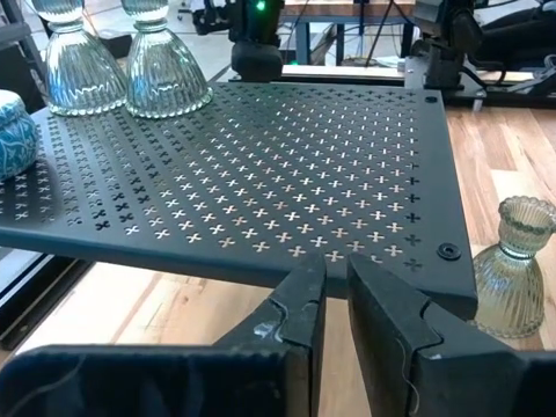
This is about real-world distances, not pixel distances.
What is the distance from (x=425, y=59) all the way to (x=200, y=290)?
0.647 metres

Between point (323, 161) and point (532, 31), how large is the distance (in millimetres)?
1903

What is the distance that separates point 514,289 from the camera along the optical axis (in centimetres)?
25.8

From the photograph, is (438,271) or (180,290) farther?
(180,290)

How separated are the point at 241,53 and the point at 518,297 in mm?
379

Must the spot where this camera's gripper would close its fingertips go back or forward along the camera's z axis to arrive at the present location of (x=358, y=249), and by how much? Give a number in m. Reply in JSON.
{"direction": "forward", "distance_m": 0.050}

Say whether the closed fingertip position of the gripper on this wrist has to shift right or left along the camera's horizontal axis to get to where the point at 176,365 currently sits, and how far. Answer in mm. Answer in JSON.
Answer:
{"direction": "left", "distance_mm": 27}

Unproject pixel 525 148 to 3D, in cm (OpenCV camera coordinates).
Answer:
(33.2, -8.0, 48.0)

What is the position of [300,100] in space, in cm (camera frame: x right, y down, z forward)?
(1.9, -8.7, 30.3)

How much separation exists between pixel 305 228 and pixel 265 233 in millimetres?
18

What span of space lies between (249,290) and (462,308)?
0.698ft

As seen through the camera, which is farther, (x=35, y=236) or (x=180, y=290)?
(x=180, y=290)

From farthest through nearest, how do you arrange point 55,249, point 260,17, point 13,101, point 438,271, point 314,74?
point 314,74 > point 260,17 > point 13,101 > point 55,249 > point 438,271

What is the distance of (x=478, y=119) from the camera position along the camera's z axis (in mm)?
558

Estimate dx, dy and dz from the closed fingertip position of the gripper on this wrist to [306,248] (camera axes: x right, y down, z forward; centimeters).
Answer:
(-0.5, -0.3, 5.1)

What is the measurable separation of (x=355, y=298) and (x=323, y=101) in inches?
9.24

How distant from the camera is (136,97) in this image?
28.9 cm

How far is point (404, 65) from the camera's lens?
2.333 feet

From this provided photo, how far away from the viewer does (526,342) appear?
260mm

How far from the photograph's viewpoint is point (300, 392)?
0.050 m

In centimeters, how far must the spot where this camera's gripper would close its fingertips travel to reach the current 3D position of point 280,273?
4.6

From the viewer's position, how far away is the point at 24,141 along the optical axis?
22.5cm

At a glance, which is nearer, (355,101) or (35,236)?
(35,236)

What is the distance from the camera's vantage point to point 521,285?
0.257 m

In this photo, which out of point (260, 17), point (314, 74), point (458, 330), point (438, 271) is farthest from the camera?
point (314, 74)

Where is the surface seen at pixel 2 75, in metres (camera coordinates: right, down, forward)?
(-2.100, -1.015, 3.004)

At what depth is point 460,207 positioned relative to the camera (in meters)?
0.175
